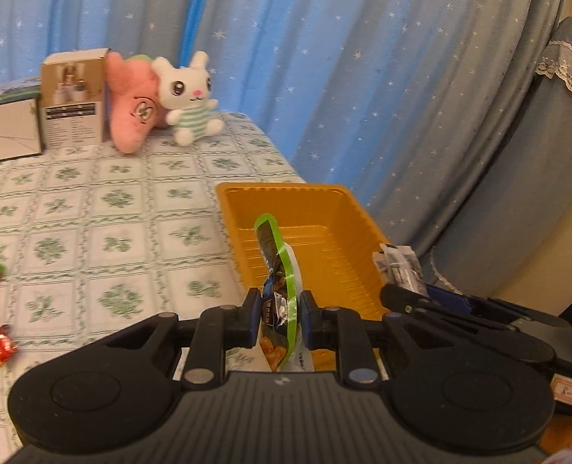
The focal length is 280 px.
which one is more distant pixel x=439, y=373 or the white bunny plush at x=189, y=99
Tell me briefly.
It's the white bunny plush at x=189, y=99.

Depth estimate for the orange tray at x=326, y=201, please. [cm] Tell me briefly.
I'd say 44.4 centimeters.

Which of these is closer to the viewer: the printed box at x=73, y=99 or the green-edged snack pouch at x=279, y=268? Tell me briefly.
The green-edged snack pouch, it seems.

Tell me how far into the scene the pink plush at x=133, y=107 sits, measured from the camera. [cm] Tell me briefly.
I'd estimate 45.0 centimeters.

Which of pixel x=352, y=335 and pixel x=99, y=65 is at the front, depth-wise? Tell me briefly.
Pixel x=352, y=335 is closest.

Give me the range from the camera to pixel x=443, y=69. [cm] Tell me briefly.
Looks like 77.3 centimeters.

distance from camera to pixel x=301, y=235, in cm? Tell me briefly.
Somewhere near 43.7 centimeters.

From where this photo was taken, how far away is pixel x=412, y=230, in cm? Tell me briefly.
The camera is 120.0 centimeters from pixel x=412, y=230.

